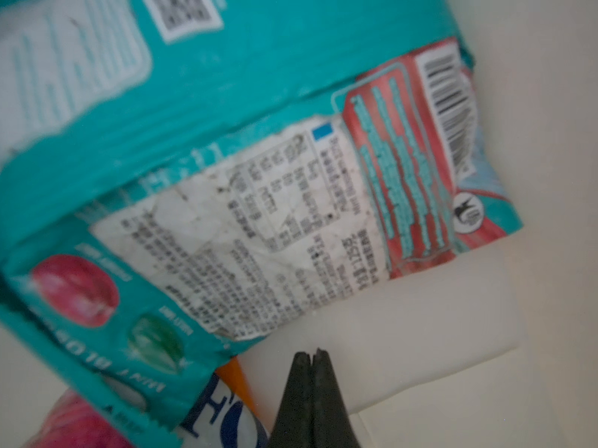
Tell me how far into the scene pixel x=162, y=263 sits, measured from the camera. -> Depth: 68 mm.
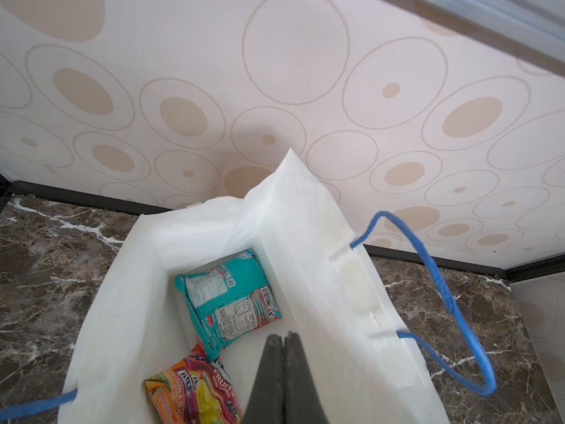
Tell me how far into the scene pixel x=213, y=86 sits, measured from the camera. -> Depth: 268 mm.
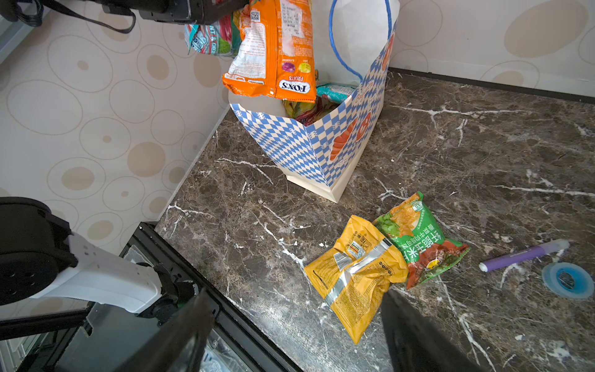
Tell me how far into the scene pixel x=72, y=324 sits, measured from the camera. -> Depth: 600 mm.
